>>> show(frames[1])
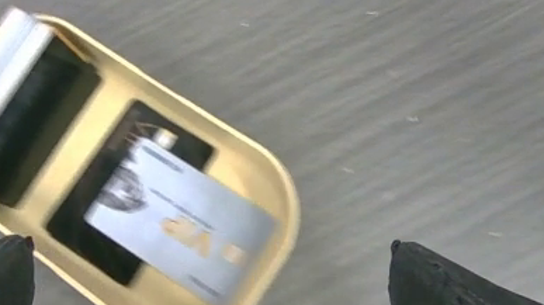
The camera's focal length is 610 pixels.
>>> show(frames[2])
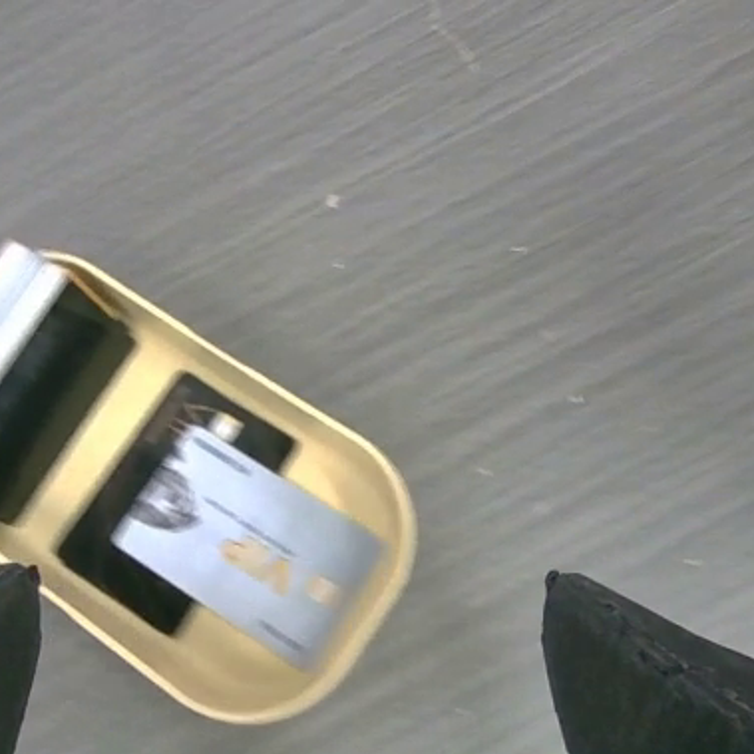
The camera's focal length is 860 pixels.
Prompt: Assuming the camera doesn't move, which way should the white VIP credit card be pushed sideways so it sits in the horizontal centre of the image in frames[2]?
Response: Right.

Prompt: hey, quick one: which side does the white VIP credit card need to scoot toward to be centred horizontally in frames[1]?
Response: Right.

